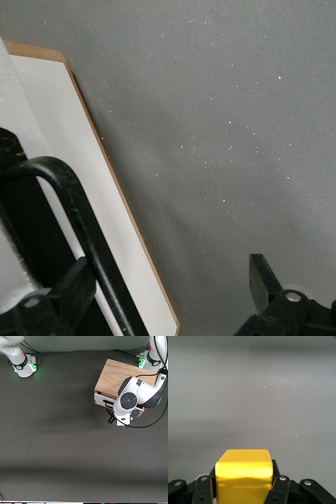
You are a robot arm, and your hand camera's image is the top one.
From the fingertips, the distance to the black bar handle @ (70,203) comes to 76 mm.
